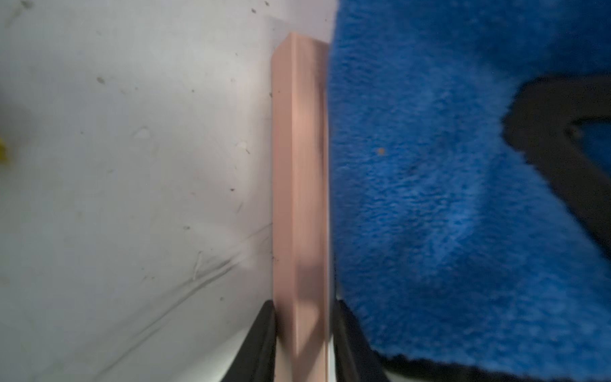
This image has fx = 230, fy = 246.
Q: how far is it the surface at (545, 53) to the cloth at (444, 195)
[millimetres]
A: 45
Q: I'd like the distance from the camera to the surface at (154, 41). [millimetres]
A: 78
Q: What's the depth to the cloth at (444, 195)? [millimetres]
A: 78
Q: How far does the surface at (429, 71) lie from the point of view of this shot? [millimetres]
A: 72
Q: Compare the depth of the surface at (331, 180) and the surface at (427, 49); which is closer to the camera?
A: surface at (427, 49)
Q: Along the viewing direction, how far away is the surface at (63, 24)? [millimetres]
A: 68
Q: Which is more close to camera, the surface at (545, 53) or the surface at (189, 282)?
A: surface at (545, 53)
